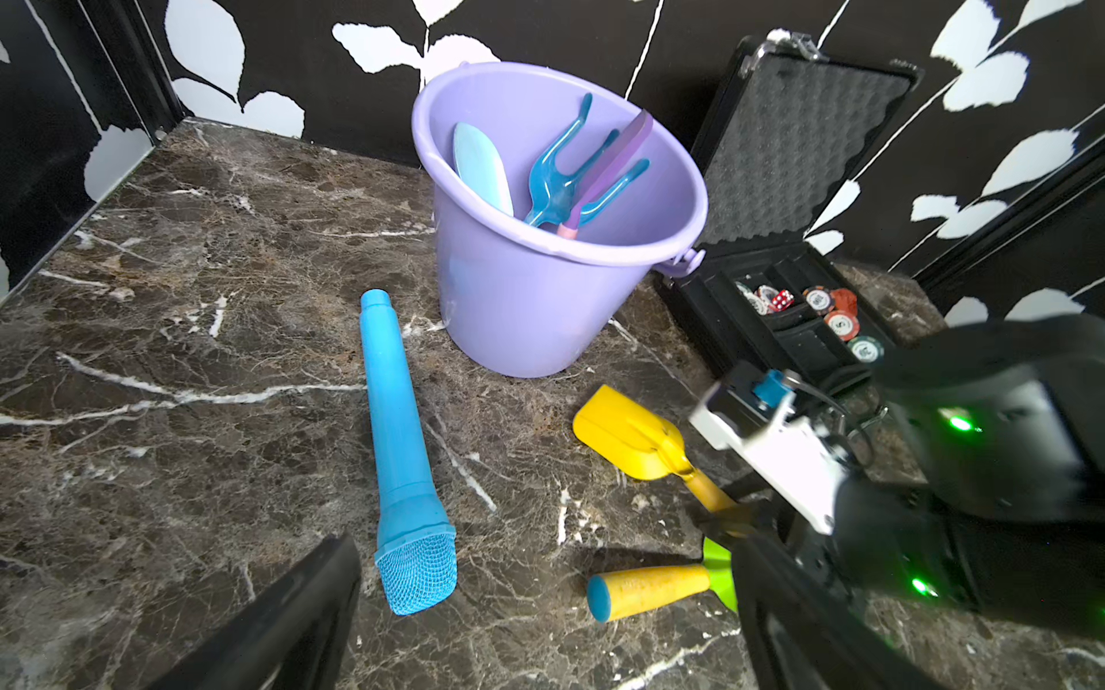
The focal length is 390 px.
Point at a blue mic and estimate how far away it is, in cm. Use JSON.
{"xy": [401, 429], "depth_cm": 27.2}
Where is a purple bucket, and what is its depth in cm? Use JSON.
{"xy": [507, 300], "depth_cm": 26.5}
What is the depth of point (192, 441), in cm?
26.5
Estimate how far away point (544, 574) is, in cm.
27.7
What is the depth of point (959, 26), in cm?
43.2
